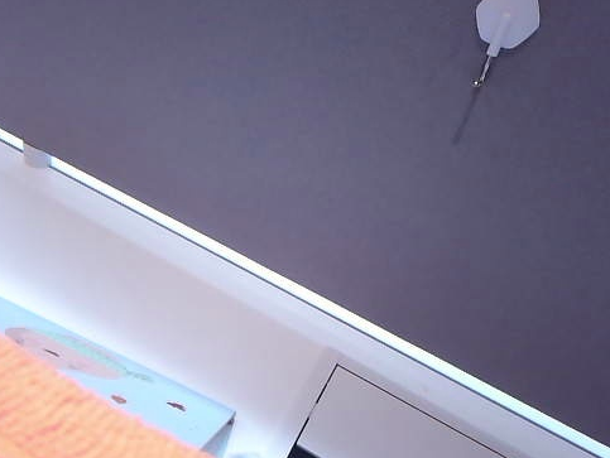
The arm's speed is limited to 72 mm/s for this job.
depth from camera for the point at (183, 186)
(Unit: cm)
44.2 centimetres
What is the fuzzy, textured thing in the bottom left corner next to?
It is next to a light blue object with a picture on it.
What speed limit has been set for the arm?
The arm's speed limit is 72 mm/s.
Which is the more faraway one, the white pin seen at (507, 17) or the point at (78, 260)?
The point at (78, 260)
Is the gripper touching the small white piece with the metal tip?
No, nothing is touching that piece apart from the surface it is against.
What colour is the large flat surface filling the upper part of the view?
It is dark grey with a slight purple tint.
